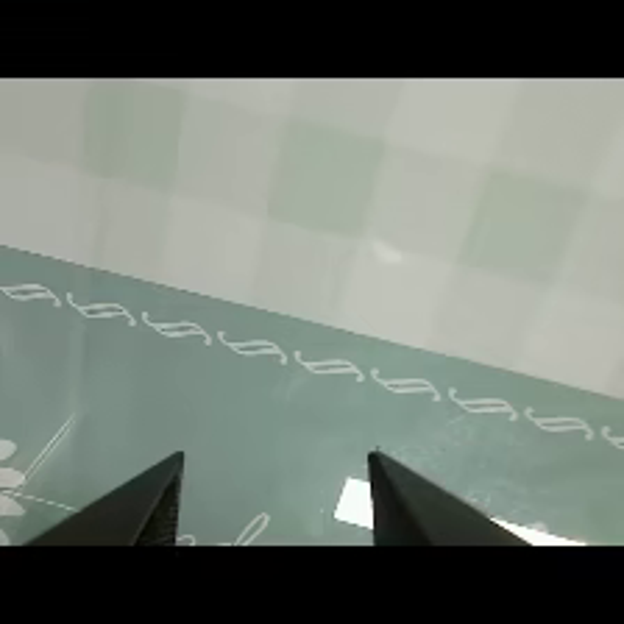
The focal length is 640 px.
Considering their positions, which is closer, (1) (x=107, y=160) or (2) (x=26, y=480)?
(1) (x=107, y=160)

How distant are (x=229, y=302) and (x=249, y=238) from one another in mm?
30

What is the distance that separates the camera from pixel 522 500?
11.93 inches

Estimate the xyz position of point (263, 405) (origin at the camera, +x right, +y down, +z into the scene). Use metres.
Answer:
(-0.004, 0.027, 0.299)

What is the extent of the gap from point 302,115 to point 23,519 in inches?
9.70

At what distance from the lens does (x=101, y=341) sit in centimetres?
29.3

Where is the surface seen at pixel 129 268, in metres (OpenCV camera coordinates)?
(-0.061, -0.034, 0.278)

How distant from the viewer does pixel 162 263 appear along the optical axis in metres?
0.275

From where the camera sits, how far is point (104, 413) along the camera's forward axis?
0.309 m

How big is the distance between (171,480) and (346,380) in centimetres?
13.2

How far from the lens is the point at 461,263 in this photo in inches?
10.32

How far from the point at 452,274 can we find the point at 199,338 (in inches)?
4.46

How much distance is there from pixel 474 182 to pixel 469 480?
5.47 inches

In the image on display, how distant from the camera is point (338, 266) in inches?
10.55

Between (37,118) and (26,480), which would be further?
(26,480)

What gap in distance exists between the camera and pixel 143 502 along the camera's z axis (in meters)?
0.154

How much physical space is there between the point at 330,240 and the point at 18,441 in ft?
0.605

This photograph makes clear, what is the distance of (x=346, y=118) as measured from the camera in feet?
0.805

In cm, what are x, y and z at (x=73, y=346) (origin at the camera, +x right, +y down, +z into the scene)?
(-9.1, 0.0, 29.6)

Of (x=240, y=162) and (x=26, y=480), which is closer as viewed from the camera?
(x=240, y=162)

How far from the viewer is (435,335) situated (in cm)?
27.6
